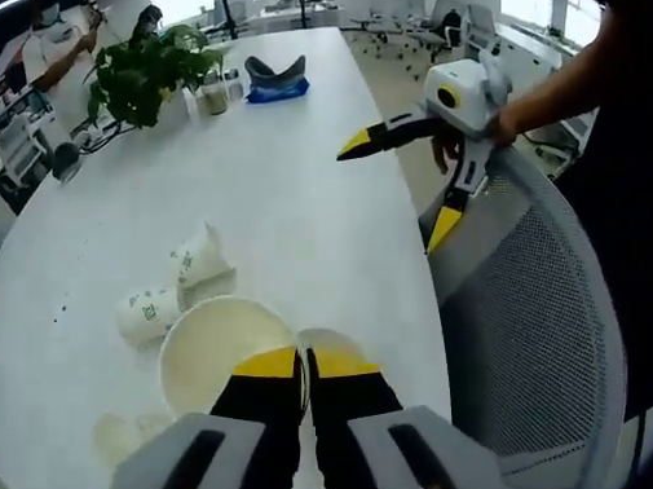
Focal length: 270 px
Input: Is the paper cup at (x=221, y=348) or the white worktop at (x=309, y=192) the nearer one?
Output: The paper cup is closer to the camera.
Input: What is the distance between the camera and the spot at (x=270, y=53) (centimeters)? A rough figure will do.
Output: Roughly 102 cm from the viewpoint.
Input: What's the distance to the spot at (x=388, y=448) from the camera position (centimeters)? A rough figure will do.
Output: Approximately 5 cm.
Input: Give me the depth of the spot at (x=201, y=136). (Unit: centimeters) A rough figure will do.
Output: It's roughly 60 cm from the lens.
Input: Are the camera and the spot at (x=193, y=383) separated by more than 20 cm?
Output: no
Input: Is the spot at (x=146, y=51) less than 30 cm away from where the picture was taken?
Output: no
